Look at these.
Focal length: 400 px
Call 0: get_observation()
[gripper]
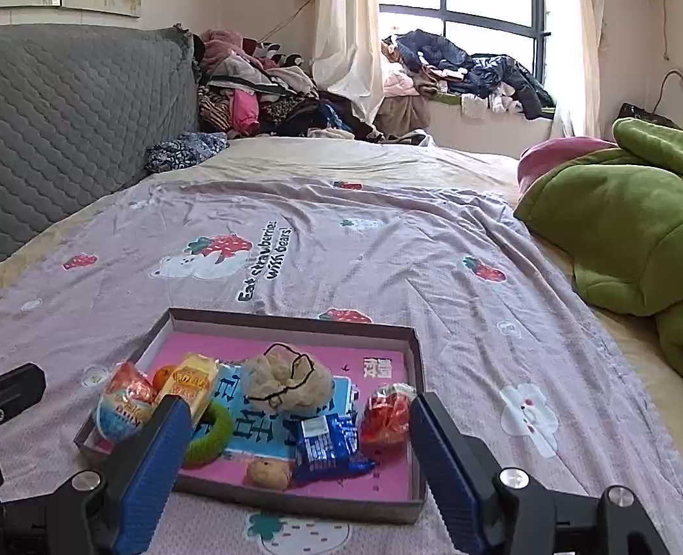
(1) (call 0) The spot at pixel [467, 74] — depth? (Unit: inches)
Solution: roughly 99.8 inches
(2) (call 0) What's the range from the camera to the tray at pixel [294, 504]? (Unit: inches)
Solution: roughly 10.1 inches
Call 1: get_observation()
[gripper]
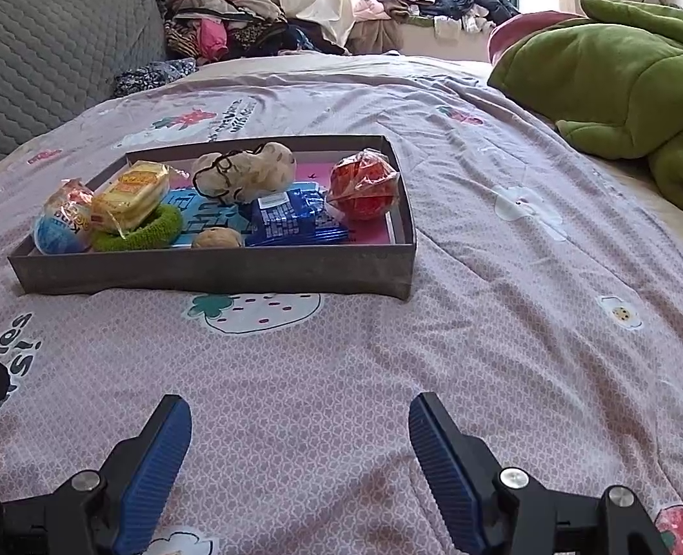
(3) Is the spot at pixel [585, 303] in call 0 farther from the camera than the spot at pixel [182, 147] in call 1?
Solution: yes
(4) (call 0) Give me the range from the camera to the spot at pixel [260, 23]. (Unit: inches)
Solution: roughly 89.3 inches
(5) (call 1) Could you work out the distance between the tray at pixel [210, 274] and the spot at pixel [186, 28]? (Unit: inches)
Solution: roughly 73.8 inches
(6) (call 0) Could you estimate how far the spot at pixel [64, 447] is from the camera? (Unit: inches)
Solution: roughly 11.2 inches
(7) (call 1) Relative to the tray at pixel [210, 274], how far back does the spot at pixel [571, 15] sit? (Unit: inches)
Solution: roughly 13.9 inches
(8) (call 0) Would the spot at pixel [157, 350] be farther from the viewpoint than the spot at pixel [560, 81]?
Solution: no
